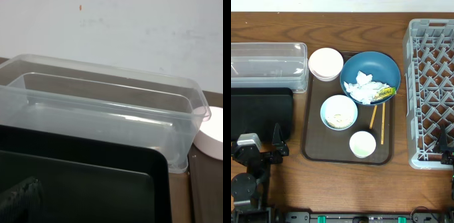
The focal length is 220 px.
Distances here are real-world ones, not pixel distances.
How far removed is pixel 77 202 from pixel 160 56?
17.26 inches

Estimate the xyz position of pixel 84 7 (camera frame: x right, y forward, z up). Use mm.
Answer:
(-66, 552, 264)

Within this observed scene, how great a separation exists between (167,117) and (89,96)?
0.640 feet

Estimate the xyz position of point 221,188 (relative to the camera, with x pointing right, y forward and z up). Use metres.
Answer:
(0.162, 0.300, -0.114)

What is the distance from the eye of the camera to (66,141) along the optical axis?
0.314 m

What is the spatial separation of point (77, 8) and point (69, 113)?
0.371 metres

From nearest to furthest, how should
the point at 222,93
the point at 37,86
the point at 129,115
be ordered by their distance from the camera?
1. the point at 129,115
2. the point at 37,86
3. the point at 222,93

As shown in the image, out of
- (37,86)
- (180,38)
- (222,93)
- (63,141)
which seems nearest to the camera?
(63,141)

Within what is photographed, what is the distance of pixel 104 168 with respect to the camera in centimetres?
32.1

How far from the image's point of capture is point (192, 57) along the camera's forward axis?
22.05 inches

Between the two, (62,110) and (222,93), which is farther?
(222,93)

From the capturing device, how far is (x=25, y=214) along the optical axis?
86 millimetres

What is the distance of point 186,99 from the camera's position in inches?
14.92

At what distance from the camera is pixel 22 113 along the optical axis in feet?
1.037

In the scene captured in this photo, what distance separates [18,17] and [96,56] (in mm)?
228

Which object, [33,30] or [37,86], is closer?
[37,86]

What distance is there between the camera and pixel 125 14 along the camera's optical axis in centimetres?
54.1

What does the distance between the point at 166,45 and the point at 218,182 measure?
375mm

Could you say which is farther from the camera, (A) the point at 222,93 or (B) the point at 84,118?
(A) the point at 222,93

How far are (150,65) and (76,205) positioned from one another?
0.434m

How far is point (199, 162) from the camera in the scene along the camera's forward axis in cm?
34.5

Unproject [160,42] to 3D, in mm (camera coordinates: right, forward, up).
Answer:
(129, 558, 181)

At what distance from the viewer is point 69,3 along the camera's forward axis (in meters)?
0.556
